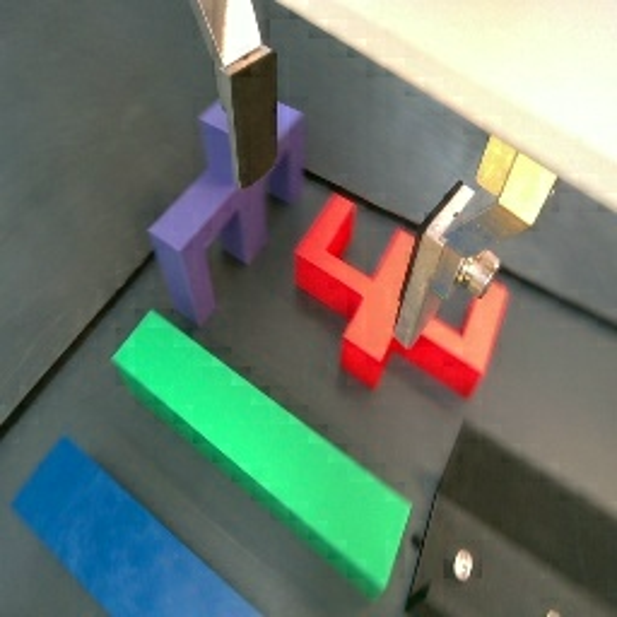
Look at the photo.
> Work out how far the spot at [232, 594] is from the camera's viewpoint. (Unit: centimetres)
The depth is 18.8 cm.
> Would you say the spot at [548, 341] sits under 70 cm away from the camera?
Yes.
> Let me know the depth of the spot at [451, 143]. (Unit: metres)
It's 0.341 m away.
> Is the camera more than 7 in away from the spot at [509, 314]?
Yes.
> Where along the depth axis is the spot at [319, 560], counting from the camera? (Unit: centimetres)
It's about 23.0 cm away.
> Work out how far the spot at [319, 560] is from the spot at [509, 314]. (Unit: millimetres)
roughly 219 mm
